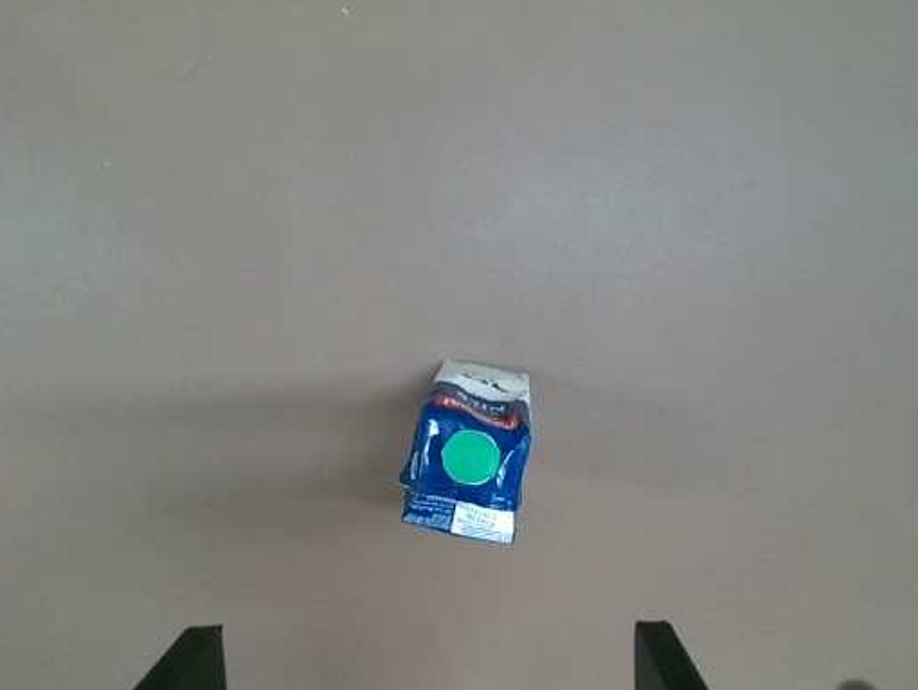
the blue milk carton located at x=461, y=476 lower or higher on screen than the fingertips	higher
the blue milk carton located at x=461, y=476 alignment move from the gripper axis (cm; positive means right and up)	[0.5, -2.5]
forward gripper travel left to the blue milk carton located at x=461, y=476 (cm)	24.8
